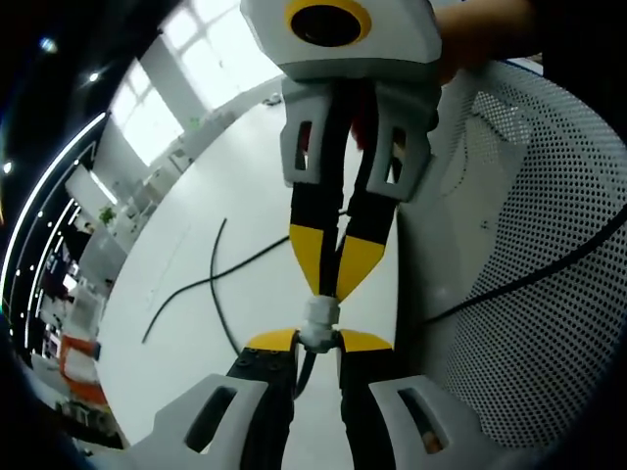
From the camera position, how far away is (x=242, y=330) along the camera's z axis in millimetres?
269

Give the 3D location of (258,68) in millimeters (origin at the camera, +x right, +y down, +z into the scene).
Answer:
(-650, -1851, 1658)

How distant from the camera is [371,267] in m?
0.10

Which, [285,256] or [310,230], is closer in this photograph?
[310,230]

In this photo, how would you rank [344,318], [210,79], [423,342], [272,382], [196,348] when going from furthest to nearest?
1. [210,79]
2. [196,348]
3. [344,318]
4. [423,342]
5. [272,382]

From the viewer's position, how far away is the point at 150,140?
2422mm

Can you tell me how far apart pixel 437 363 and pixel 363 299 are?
0.387ft

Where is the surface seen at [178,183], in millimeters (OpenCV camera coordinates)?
(-793, -303, 972)

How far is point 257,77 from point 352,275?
8.332ft

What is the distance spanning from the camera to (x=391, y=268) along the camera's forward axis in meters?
0.25

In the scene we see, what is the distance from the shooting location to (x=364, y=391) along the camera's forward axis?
2.20 inches

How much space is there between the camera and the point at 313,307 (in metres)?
0.11

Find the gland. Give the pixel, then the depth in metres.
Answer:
(318, 318), 0.104 metres

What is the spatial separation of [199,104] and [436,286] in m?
2.93

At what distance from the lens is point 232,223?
17.63 inches

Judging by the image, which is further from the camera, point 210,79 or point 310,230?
point 210,79

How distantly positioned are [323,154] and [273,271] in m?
0.25

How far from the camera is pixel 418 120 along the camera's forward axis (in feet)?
0.24
